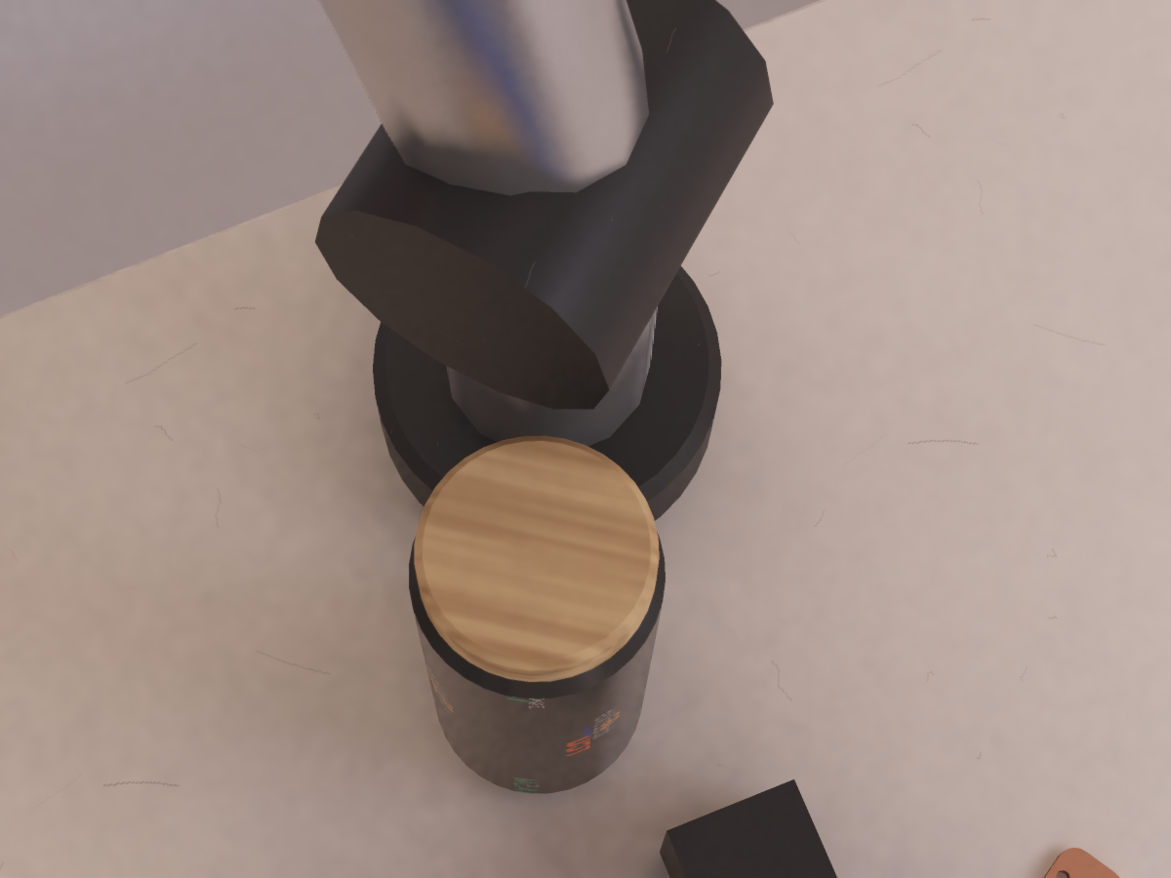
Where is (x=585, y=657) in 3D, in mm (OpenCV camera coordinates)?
(0, 49, 466)

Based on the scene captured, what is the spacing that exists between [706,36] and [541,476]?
4.25 inches

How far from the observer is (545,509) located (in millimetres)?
477

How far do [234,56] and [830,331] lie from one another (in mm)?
308

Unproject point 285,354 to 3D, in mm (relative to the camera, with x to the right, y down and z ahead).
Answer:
(-94, -26, 649)

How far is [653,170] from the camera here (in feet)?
1.540

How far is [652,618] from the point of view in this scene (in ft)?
1.600

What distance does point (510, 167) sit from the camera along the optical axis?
1.462 ft

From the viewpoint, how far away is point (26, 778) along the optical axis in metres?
0.602

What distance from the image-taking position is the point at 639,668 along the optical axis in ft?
1.674

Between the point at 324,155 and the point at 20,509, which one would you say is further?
the point at 324,155

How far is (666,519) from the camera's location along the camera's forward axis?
632mm

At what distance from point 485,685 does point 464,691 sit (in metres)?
0.018

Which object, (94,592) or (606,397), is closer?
(606,397)

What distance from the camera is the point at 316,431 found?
64.0cm

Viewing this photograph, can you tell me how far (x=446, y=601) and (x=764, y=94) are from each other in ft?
0.471

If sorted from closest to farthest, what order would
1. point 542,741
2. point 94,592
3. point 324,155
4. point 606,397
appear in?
1. point 542,741
2. point 606,397
3. point 94,592
4. point 324,155
